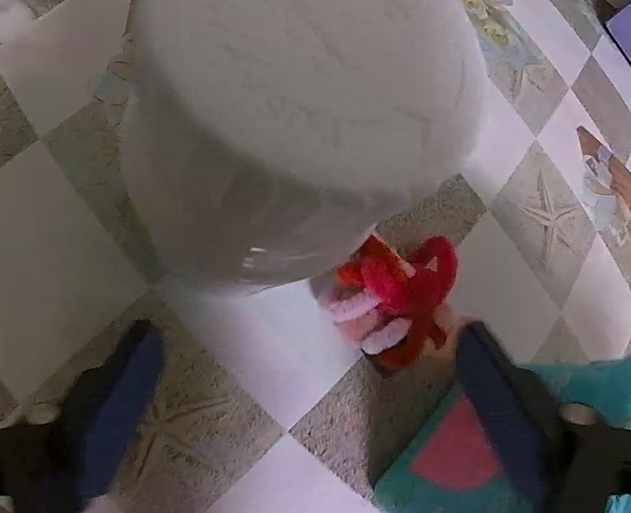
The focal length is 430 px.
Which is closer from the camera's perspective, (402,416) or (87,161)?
(87,161)

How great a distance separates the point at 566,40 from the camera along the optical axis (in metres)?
0.229

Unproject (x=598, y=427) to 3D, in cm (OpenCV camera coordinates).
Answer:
(5.7, 3.6, 6.9)

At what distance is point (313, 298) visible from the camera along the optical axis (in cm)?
14.8

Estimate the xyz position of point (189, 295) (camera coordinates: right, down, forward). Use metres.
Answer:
(-0.040, 0.013, 0.134)

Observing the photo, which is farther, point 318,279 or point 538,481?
point 318,279

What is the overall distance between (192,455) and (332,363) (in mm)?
57

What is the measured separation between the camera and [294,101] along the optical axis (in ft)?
0.146

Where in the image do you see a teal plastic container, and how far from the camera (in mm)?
(491, 488), 99 mm

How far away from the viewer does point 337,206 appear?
0.049 m

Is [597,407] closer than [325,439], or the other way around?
[597,407]

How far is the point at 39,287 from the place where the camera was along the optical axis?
0.118 meters

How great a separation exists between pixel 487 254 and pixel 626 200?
5.39 inches

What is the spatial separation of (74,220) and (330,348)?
0.096 m

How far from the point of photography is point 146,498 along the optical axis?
11.9cm

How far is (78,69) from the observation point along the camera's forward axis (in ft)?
0.426

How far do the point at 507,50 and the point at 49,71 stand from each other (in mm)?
226

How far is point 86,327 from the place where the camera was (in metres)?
0.122
